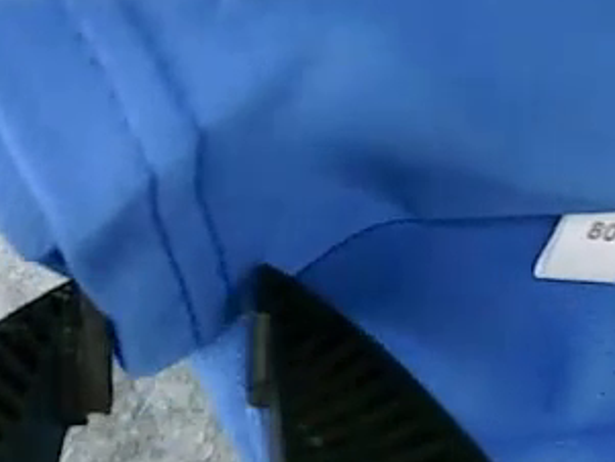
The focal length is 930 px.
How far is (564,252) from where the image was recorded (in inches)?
5.87

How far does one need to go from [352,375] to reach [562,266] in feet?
0.18

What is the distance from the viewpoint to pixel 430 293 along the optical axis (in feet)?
0.49

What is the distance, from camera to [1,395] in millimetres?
102

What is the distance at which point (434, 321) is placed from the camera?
15.1cm

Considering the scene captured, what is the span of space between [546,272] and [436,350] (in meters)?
0.02

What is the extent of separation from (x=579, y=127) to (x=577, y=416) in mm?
50

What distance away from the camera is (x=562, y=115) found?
137 millimetres

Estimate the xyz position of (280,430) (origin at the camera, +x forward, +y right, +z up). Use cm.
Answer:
(9.9, -0.3, -2.0)

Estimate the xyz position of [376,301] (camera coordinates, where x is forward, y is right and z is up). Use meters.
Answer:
(0.148, 0.010, -0.011)

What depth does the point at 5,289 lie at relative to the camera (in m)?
0.15

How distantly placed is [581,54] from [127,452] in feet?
0.33

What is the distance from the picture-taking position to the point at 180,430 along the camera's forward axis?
0.549ft

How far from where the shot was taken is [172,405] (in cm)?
16.5

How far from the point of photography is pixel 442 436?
10.0 centimetres

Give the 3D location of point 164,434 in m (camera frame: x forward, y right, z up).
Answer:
(0.167, -0.025, -0.036)

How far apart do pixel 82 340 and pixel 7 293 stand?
0.125 feet
